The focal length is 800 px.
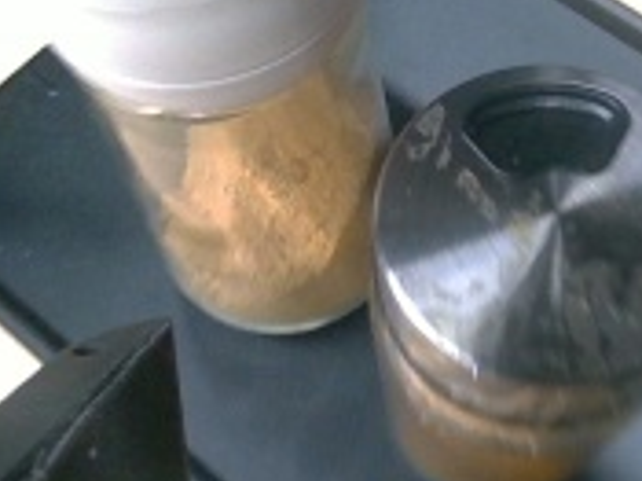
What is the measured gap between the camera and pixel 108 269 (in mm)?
265

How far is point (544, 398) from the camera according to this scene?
0.126 meters

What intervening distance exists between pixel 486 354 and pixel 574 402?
17mm

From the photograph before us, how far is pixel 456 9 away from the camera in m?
0.300

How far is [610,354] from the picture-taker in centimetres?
12.1

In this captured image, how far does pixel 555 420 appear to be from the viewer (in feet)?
0.434

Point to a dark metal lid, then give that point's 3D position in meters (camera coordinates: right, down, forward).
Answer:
(552, 225), at (0.038, -0.002, 0.127)

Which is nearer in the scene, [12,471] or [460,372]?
[12,471]

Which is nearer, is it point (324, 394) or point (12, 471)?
point (12, 471)

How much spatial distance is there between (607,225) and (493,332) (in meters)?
0.026

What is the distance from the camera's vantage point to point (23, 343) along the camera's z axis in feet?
0.869

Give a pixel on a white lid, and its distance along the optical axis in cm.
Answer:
(232, 97), 14.8 cm

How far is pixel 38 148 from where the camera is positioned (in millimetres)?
287

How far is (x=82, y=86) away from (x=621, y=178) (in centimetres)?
21.6

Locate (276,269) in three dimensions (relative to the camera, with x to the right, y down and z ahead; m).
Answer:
(-0.010, 0.007, 0.198)

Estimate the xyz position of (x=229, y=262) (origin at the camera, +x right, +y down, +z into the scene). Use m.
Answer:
(-0.021, 0.006, 0.199)

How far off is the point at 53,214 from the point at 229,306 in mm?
85

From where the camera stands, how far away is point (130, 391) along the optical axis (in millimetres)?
85

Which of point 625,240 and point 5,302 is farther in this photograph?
point 5,302
